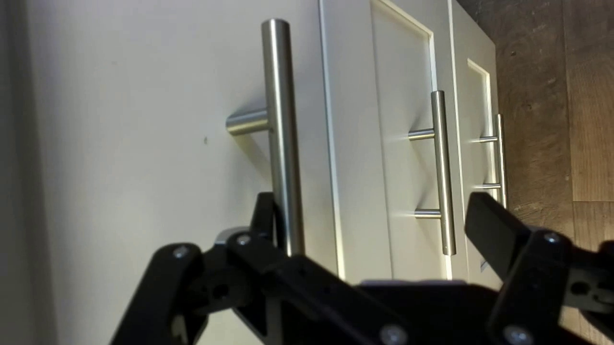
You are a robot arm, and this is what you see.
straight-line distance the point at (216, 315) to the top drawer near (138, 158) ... 7.4 cm
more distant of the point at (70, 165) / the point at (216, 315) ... the point at (216, 315)
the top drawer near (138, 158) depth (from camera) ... 12.8 cm
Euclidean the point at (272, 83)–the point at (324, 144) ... 8.8 cm
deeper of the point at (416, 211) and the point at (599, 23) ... the point at (599, 23)
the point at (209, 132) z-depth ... 15.3 cm
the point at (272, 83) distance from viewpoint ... 14.0 cm
